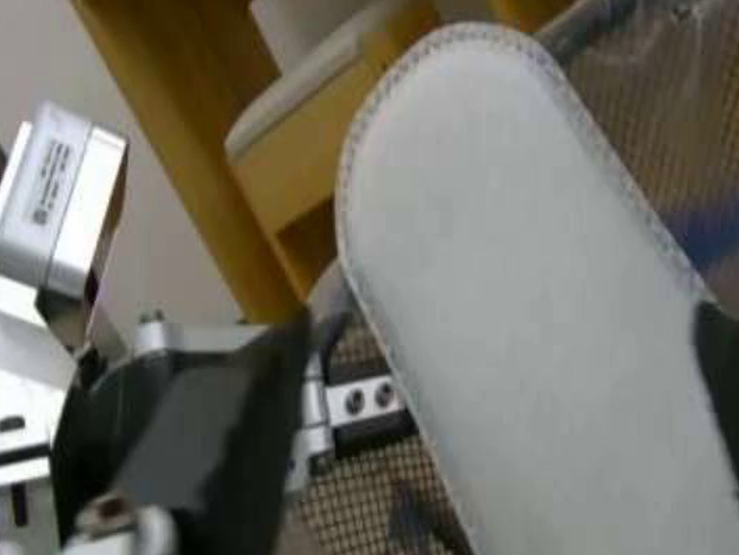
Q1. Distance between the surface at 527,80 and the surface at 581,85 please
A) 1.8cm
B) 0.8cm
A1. A) 1.8cm

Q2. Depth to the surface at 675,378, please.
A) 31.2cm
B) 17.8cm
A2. B) 17.8cm

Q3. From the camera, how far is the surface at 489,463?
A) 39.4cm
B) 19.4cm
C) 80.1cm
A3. B) 19.4cm

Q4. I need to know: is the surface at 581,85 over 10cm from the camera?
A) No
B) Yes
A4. B) Yes

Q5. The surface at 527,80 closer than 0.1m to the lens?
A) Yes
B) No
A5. B) No

